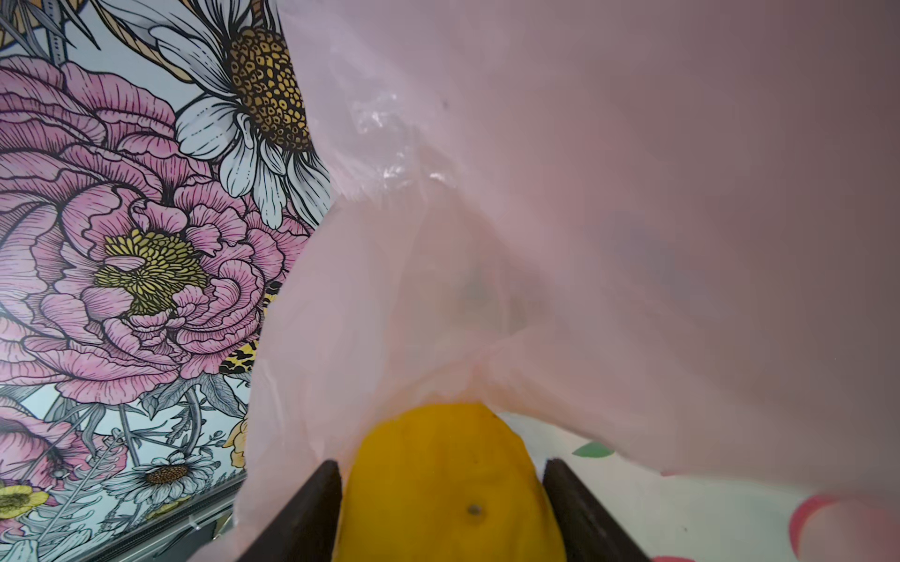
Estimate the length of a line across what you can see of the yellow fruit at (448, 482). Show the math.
Actual size ≈ 5.0 cm
Edge pixels: (347, 482), (540, 482)
Apparent size = 540 - 347 = 193 px
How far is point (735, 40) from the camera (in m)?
0.125
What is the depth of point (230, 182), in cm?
34.1
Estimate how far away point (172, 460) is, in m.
0.478
